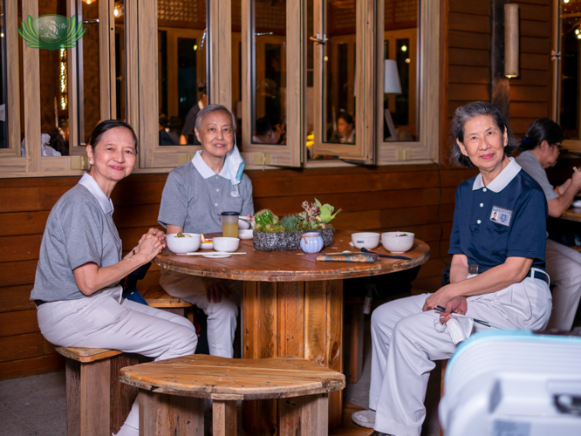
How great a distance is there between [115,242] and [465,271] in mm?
1396

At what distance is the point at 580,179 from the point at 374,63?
4.59ft

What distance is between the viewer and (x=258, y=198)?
13.1ft

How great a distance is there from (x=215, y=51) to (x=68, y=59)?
2.84 ft

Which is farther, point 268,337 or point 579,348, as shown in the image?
point 268,337

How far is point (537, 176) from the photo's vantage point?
372 centimetres

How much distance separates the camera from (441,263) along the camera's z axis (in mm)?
4887

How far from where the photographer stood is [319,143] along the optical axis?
4.27 m

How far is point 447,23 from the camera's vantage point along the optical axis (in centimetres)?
466

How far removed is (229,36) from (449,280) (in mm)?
2127

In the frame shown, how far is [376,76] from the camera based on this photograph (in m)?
4.49

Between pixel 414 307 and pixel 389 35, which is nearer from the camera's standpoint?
pixel 414 307

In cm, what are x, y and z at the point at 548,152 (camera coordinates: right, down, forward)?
(159, -41, 389)

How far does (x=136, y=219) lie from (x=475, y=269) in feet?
6.50

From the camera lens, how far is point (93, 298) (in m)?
2.32

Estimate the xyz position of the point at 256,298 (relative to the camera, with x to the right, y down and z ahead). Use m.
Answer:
(-0.14, 0.32, 2.48)

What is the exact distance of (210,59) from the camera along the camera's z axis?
387cm

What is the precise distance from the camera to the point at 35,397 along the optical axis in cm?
310

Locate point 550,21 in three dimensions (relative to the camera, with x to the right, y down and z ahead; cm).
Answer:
(214, -161, 516)

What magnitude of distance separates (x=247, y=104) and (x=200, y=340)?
160cm

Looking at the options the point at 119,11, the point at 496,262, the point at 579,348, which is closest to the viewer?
the point at 579,348

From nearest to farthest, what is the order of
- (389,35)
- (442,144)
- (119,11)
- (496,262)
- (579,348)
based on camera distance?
(579,348), (496,262), (119,11), (442,144), (389,35)
